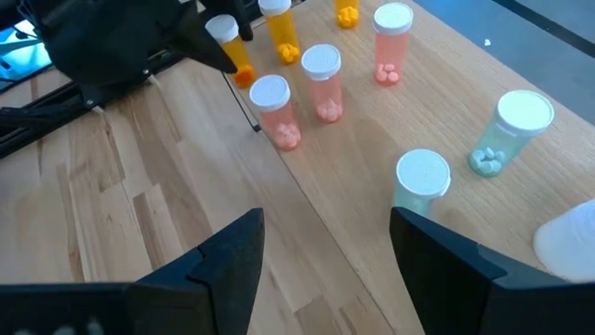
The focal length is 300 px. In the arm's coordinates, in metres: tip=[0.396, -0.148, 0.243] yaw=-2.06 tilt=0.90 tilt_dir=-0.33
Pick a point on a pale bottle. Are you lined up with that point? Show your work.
Pale bottle: pixel (572, 244)
Spot straight below the gripper: (358, 301)
Gap right in the image: about 0.124 m
Gap up in the image: about 0.008 m
Image right, in the arm's axes = (cos(yaw), sin(yaw)) = (cos(-2.06), sin(-2.06)) = (-0.470, -0.883)
Image up, in the arm's axes = (-sin(yaw), cos(yaw)) = (0.883, -0.470)
Move = gap right * image right + gap up * image up = 0.124 * (-0.470, -0.883) + 0.008 * (0.883, -0.470) = (-0.051, -0.113) m
Target = tip + move = (0.396, -0.148) + (-0.051, -0.113) = (0.345, -0.261) m
Length of the move = sqrt((-0.051)^2 + (-0.113)^2) = 0.124 m
Lined up (within 0.02 m)? 0.124 >= 0.02, so no
